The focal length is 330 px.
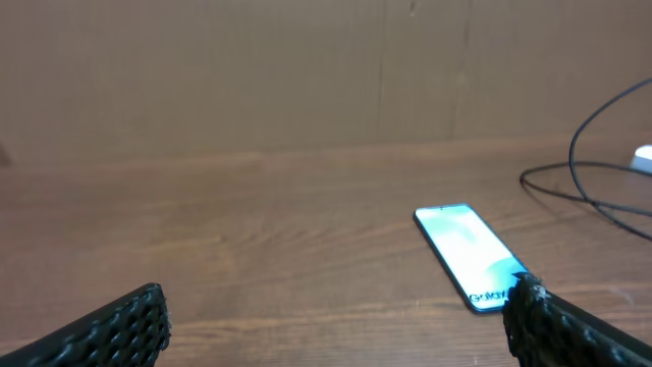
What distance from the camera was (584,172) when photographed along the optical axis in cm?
50.8

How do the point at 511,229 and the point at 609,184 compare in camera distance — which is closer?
the point at 511,229

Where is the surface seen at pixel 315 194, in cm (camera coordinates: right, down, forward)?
(-1.7, 1.4, 47.7)

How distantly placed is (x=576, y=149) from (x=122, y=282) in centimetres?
71.4

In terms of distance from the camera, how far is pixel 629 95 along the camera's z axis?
24.90 inches

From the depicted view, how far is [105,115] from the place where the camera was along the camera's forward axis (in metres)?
0.561

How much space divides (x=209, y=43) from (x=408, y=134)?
1.246 ft

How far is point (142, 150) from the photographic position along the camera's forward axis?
0.597 m

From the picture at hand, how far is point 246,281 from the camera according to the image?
13.13 inches

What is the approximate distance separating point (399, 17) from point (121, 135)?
516 millimetres

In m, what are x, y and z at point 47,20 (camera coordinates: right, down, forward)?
(-0.415, -0.242, 0.487)

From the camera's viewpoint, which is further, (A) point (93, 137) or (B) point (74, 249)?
(A) point (93, 137)

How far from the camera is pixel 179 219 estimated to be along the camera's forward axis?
0.431 metres

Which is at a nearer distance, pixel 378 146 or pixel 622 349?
pixel 622 349

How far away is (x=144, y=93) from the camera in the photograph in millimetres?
550

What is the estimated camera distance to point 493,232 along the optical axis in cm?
37.4

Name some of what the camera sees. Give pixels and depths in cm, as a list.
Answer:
- phone (468, 254): 34.7 cm

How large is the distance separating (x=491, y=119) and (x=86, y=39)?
2.314ft
